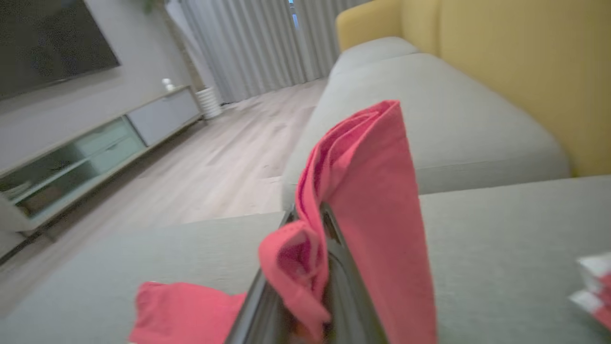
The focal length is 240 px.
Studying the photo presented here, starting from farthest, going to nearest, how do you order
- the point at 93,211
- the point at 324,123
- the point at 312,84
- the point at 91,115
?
the point at 312,84 > the point at 91,115 > the point at 93,211 > the point at 324,123

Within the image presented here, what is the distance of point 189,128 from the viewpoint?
10.041ft

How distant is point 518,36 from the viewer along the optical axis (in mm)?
528

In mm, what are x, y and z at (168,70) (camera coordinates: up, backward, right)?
(1469, -2819, -1669)

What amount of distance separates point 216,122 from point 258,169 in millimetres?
1878

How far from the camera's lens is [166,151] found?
247.2cm

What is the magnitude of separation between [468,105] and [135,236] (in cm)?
77.8

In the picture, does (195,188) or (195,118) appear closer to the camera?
(195,188)

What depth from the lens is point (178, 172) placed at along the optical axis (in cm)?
181.1

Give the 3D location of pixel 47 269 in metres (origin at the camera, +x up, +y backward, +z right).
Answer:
(-0.428, -1.213, -1.415)

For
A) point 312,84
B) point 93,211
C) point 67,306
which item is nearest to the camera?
point 67,306

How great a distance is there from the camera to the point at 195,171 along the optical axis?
5.653ft

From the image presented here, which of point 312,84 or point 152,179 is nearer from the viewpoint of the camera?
point 152,179

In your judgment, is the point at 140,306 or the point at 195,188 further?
the point at 195,188

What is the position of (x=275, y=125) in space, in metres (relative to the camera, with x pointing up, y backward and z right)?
(0.581, -2.082, -0.266)

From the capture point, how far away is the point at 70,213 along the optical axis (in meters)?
1.79

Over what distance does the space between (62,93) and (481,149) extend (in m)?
2.76

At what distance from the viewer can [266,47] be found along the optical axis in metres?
3.25

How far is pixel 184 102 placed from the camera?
258.1cm

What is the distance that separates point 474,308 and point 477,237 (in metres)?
0.08

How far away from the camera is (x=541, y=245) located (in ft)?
0.69

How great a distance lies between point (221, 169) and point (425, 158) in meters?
1.42

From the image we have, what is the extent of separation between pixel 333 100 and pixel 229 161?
1.05 metres
